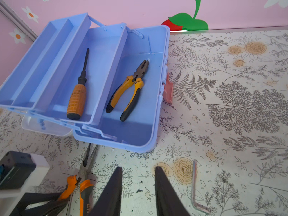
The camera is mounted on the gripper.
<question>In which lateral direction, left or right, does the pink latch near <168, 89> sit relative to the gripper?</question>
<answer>right</answer>
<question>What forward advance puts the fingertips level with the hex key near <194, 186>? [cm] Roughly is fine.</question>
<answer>about 6 cm</answer>
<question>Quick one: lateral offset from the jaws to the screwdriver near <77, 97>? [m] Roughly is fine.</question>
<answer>left 0.10 m</answer>
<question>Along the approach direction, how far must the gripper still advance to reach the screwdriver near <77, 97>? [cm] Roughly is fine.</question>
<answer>about 14 cm</answer>
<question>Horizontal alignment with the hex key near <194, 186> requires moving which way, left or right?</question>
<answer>right</answer>
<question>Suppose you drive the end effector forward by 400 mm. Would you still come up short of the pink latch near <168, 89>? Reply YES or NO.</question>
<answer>NO</answer>
